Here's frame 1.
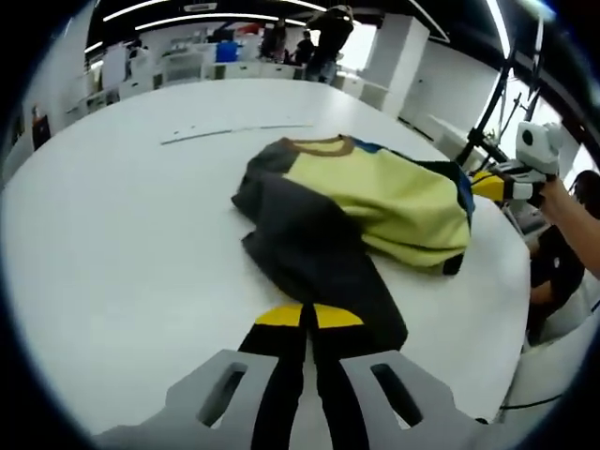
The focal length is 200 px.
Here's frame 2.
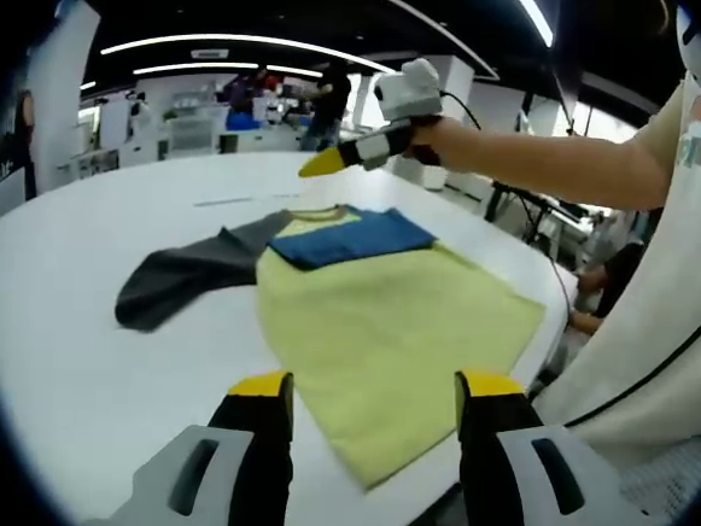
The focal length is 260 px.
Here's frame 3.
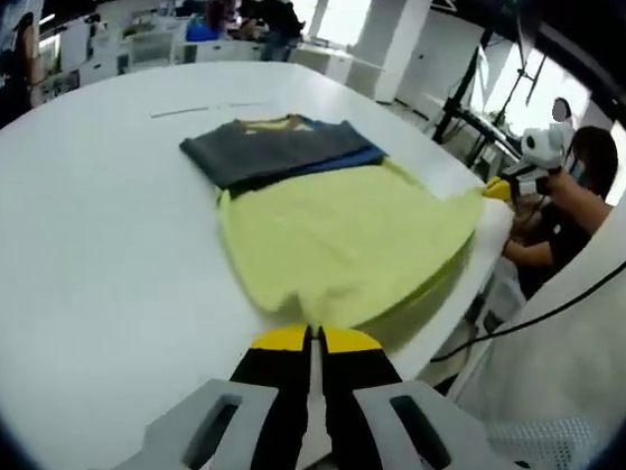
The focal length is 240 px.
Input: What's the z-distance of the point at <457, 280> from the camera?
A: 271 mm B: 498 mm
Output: A
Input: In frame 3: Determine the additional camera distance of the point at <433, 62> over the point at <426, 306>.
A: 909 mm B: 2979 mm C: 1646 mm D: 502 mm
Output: B
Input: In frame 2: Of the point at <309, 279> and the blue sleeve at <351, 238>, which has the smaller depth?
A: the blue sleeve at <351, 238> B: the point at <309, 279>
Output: B
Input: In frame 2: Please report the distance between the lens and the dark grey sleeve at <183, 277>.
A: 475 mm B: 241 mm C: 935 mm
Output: B
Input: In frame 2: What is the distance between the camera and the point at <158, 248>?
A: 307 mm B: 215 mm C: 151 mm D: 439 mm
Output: A
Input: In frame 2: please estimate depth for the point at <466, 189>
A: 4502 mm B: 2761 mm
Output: A
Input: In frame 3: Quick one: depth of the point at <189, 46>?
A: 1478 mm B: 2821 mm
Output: A
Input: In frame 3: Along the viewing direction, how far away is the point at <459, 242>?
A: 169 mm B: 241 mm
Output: B
